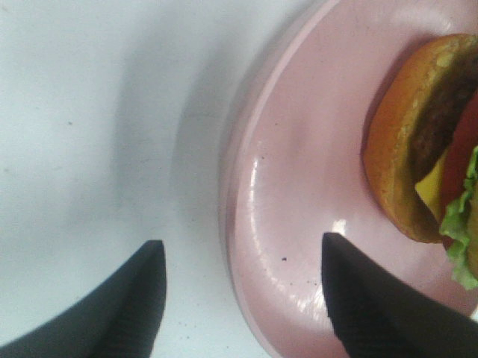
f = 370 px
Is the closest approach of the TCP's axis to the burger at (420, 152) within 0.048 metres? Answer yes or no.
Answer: No.
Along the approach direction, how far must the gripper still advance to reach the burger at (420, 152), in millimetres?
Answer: 55
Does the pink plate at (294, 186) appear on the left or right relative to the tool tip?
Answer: right
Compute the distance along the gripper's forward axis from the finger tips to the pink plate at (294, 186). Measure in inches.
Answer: 2.5
